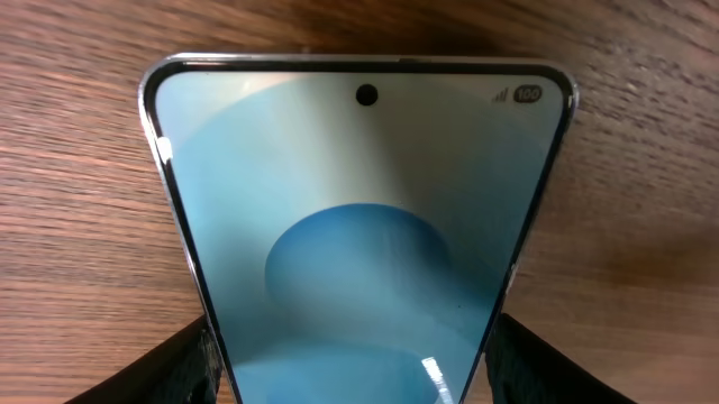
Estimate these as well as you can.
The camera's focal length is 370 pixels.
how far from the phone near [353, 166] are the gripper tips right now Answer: 4.9 centimeters
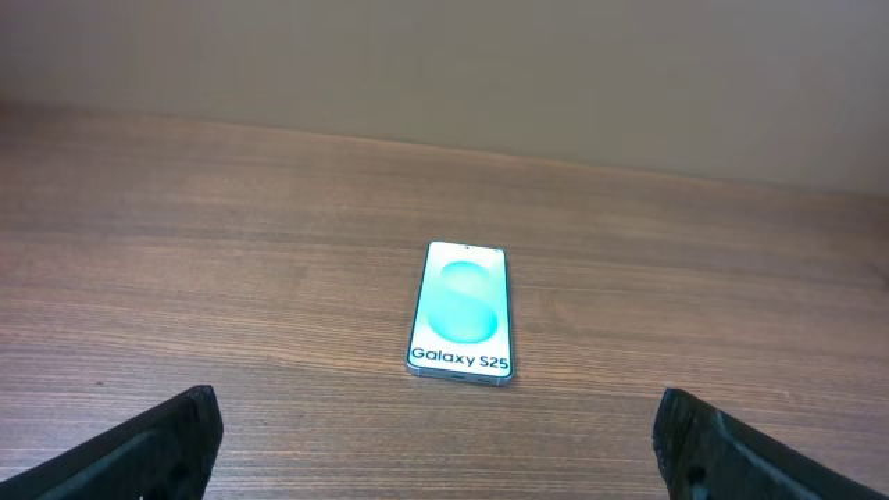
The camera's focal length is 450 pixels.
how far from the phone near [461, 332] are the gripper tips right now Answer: 22.0 centimeters
